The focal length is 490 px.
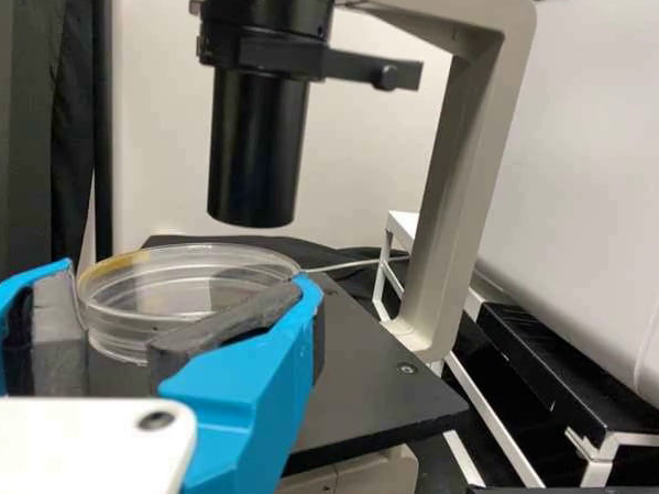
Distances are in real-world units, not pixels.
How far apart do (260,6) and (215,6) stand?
2.0 cm

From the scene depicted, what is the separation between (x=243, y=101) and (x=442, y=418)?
187 mm

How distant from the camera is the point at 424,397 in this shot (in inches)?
10.69

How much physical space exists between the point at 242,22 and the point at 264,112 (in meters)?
0.038

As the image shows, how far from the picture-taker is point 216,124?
0.761 ft

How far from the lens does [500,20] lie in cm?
26.2

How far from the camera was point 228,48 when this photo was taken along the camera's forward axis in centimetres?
20.6

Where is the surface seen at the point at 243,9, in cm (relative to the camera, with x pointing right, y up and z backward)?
(-3.4, 9.5, -19.7)

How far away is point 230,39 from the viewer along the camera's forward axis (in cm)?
20.3

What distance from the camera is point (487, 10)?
258 mm

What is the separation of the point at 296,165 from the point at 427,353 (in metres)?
0.159

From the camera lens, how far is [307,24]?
0.202m

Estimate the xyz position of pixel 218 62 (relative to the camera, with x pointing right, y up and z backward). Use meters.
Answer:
(-0.048, 0.079, -0.211)

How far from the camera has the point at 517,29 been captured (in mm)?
267
